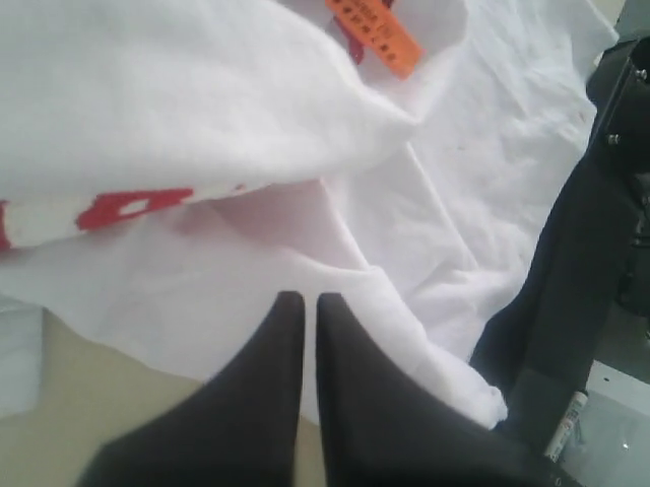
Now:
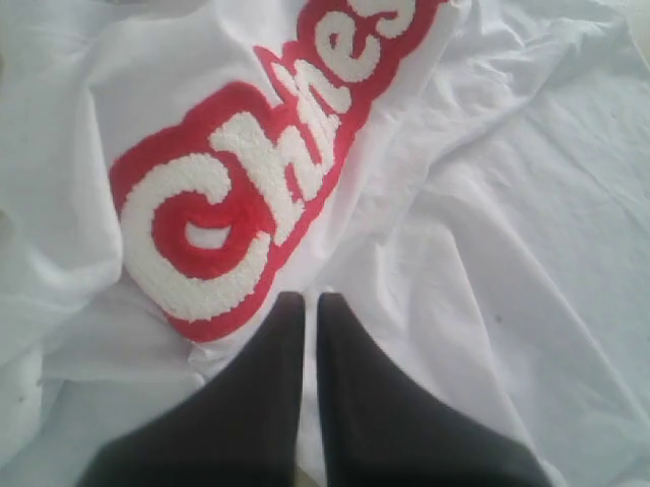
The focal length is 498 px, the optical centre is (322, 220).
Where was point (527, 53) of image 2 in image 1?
out of view
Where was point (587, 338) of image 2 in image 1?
[401, 147]
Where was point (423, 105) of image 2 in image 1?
out of view
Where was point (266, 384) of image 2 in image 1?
on the gripper
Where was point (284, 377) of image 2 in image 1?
on the gripper
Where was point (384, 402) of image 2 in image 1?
on the gripper
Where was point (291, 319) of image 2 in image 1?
on the gripper
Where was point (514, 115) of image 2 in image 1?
out of view
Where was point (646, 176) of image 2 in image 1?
out of view
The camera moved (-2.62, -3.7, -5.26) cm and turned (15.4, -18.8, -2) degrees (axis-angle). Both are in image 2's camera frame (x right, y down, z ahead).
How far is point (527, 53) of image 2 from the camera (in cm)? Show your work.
In image 1: out of view, so can't triangulate
Estimated depth ≈ 35.0 cm
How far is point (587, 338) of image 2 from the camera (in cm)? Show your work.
In image 1: (401, 147)
Lens distortion: small
Without the rotation = (401, 147) rotated by (-15.4, 18.8, 2) degrees = (586, 289)
Disparity in y = 289 - 338 = -49 px
Pixels from centre = 289 - 220 = 69 px
Depth = (focal length × move down - pixels from centre × move ahead) / disparity = (498 × (-3.7) - 69 × (-5.26)) / (-49) = (-1842.6 - (-362.94)) / (-49) = -1479.66 / (-49) = 30.2 cm
